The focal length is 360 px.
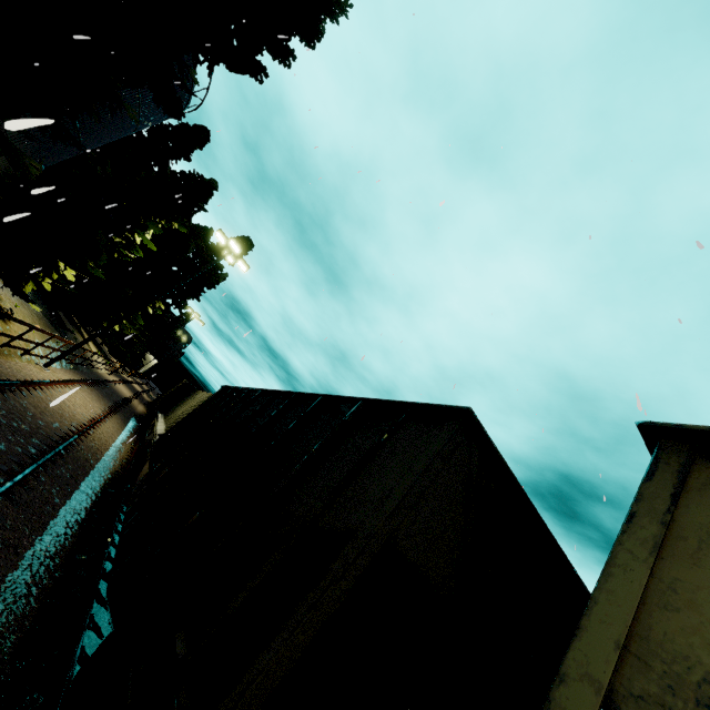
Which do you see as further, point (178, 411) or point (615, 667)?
point (178, 411)

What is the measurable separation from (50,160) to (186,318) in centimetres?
5093

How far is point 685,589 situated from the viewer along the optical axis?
1232mm

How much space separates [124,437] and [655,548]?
20.9 meters

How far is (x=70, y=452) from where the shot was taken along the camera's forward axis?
9.70 meters

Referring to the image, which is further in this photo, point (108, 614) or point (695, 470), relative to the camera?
point (108, 614)

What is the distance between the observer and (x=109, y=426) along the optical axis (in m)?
16.3

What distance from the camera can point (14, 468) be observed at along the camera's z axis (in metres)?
6.67

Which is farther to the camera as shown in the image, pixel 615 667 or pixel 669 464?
pixel 669 464

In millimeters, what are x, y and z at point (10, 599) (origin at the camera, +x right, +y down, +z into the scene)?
(-4306, 3058, 4438)

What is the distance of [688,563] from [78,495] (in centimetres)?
1078

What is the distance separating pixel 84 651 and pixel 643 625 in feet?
20.7

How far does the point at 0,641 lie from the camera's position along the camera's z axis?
3.86 meters

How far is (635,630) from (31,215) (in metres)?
17.5

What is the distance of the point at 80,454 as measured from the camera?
1034 centimetres

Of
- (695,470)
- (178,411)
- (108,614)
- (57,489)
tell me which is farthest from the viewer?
(178,411)

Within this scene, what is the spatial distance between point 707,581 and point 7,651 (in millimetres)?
6068

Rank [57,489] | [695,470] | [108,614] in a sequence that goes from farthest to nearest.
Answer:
[57,489] > [108,614] > [695,470]

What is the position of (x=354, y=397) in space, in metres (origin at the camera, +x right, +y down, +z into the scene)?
(-0.01, 0.52, 4.31)

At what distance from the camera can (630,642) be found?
3.95ft

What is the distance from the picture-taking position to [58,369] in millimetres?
17094

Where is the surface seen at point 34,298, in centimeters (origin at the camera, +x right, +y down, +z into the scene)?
(-1889, -331, 2095)

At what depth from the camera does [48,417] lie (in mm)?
10414
